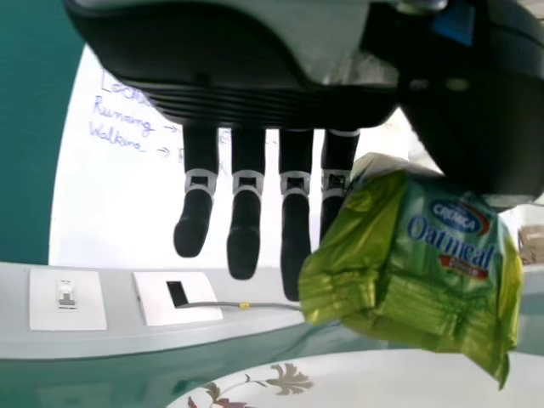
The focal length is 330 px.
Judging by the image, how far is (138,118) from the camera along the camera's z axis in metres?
0.46

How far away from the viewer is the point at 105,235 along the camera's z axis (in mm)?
393

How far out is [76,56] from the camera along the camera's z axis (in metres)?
0.40

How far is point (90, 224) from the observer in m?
0.38

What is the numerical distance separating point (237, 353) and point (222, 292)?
0.310 ft

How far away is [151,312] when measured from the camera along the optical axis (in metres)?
0.35

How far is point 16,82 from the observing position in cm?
33.1

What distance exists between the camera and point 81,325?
28.7 centimetres

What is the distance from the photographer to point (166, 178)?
477 mm

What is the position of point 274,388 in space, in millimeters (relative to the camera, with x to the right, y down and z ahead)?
(-3, 149, 229)

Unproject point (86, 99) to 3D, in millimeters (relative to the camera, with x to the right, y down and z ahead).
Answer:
(-266, -132, 403)

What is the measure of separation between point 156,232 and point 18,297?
0.21 m

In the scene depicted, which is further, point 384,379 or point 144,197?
point 144,197

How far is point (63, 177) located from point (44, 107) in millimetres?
97

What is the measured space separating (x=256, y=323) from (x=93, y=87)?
1.305ft

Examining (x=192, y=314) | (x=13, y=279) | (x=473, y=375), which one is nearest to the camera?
(x=473, y=375)

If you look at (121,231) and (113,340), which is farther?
(121,231)
